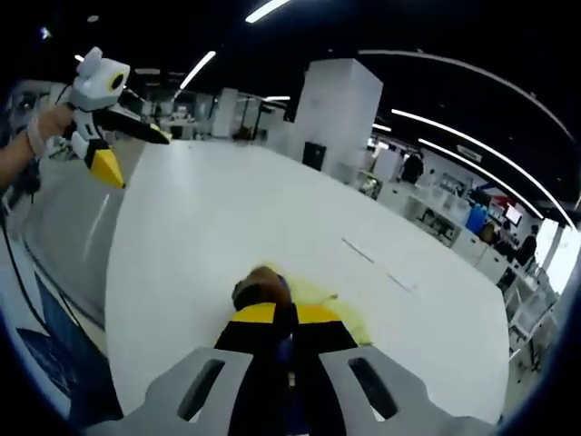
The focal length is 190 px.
[INFO] depth to the spot at 251,159 (millimetres): 1252
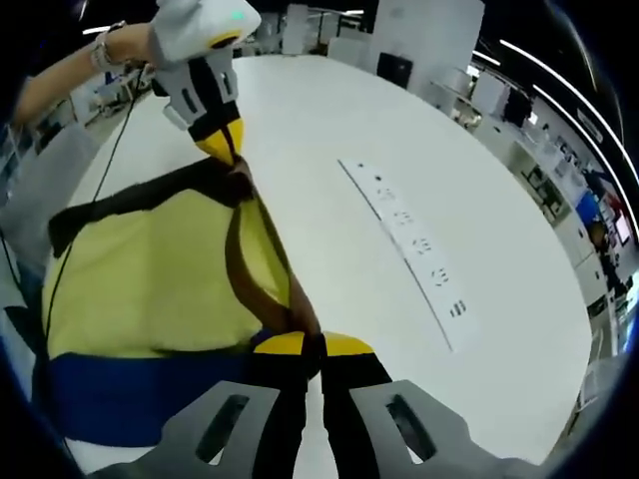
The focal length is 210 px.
[INFO] depth to the spot at 162,357 (millimetres): 114
